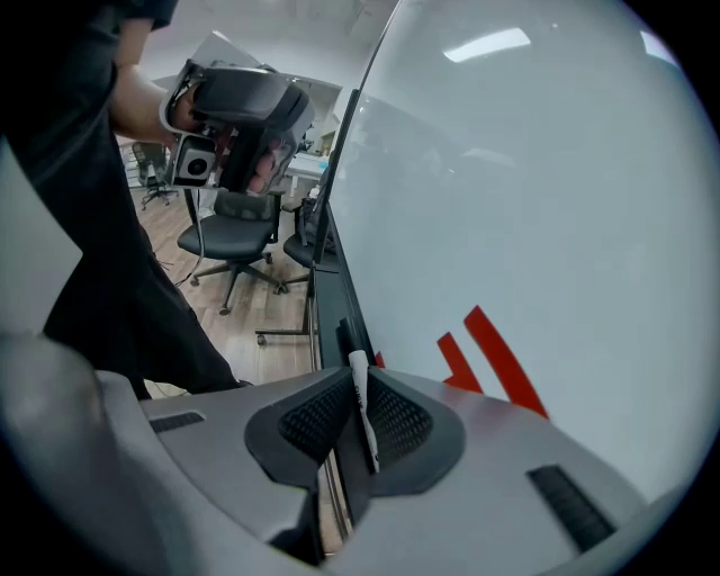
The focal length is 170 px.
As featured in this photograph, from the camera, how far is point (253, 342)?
0.994m

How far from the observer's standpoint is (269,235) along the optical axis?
107.3cm

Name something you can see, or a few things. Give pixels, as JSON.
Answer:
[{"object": "whiteboard", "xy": [541, 203]}]

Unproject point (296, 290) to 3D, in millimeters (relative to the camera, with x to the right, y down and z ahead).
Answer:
(-544, 28, 1376)

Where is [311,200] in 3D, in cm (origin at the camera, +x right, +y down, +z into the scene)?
(-32.8, -56.9, 102.1)

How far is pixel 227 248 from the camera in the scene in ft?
2.679

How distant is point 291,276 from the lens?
4.575 feet

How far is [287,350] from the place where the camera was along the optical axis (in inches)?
41.29

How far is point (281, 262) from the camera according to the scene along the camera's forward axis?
143.7cm

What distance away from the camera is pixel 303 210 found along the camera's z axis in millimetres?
1037

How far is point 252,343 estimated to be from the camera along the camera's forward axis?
38.82 inches

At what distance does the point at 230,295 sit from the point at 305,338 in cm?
62.9
